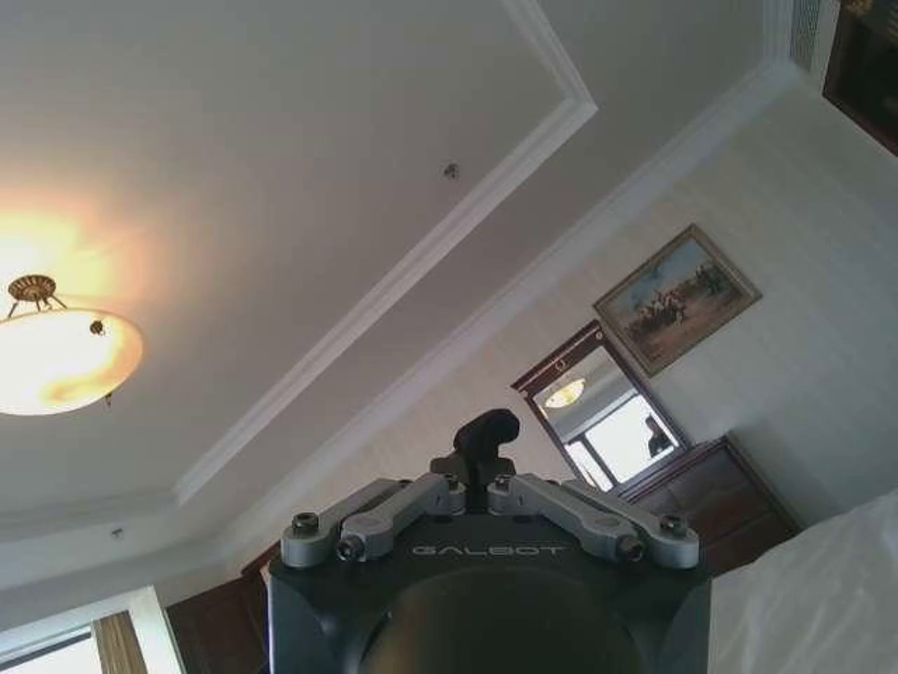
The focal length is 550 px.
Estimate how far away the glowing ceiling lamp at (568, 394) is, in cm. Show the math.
True size ≈ 29.2 cm
Endpoints: (546, 407), (584, 385)
Size in the image = √((584 - 546)² + (407 - 385)²) = 44 px
Distance = focal length × true size / size in the image = 550 × 29.2 / 44 = 365.0 cm
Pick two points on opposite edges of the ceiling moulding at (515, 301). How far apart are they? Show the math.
True size ≈ 560.5 cm
Endpoints: (226, 554), (789, 63)
Size in the image = √((789 - 226)² + (554 - 63)²) = 747 px
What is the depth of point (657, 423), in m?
3.38
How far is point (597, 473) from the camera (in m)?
3.51
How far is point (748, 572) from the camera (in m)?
1.33
